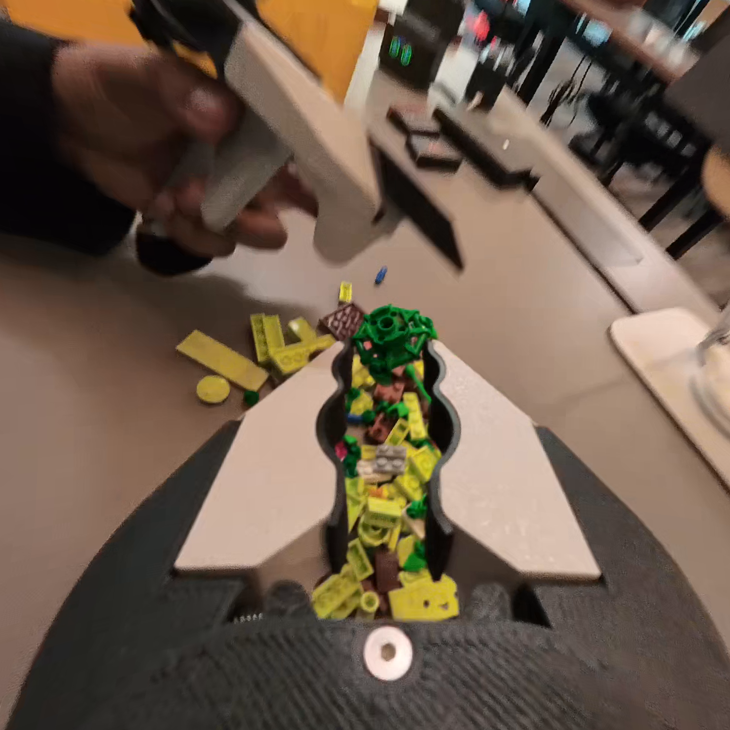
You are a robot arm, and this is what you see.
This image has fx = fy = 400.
**What is the distance between the camera and the surface at column 387, row 398?**
About 0.231 m.

**The surface at column 138, row 367 — depth?**
About 0.209 m.

**Farther one, the surface at column 182, row 567 or the surface at column 22, row 335?**
The surface at column 22, row 335.

**Where along the depth axis is the surface at column 696, row 24, counting from the camera?**
About 2.576 m.

**Along the viewing direction, how far away is the surface at column 68, row 230?**
About 0.236 m.

**Find the distance between the surface at column 636, row 163 and the camera.**
About 1.688 m.

**What's the 3D distance the surface at column 22, row 335 to the surface at column 68, row 230?**
About 0.070 m.

